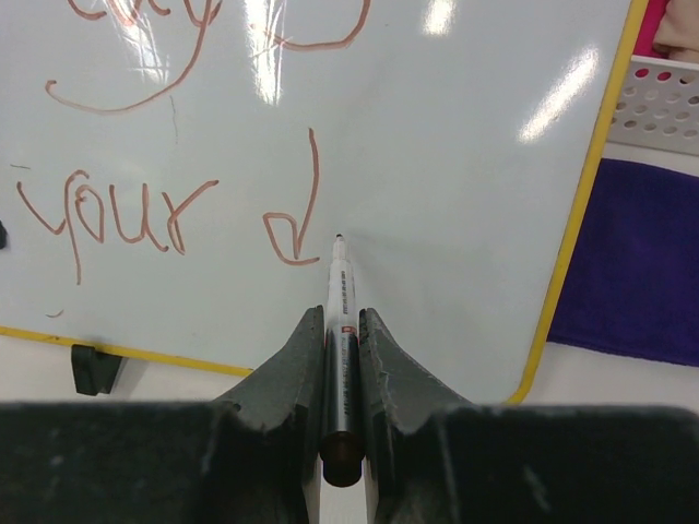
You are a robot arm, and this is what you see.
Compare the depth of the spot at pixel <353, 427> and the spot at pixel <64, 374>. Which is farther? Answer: The spot at pixel <64, 374>
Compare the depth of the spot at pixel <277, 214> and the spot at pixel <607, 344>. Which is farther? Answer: The spot at pixel <607, 344>
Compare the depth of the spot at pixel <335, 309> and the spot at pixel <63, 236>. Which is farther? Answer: The spot at pixel <63, 236>
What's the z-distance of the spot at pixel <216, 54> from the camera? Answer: Roughly 21 centimetres
